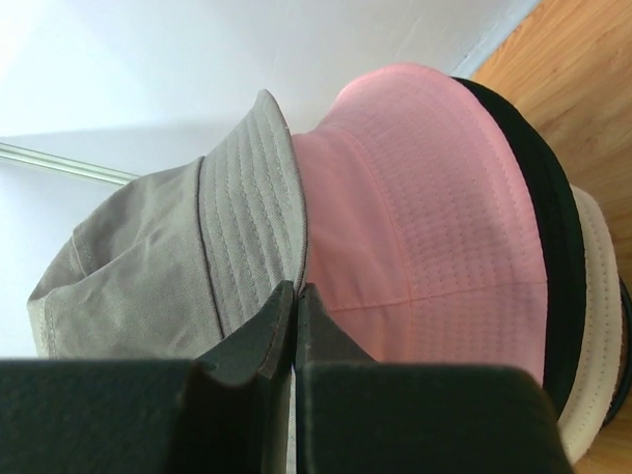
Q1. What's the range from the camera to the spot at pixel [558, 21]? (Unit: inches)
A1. Roughly 13.9in.

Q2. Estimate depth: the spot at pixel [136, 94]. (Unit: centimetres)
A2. Roughly 69.8cm.

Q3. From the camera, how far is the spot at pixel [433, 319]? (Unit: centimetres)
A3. Roughly 17.2cm.

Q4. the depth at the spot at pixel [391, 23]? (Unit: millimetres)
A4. Roughly 480mm.

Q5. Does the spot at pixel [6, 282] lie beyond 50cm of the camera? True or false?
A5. True.

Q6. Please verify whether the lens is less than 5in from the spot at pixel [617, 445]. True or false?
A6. False.

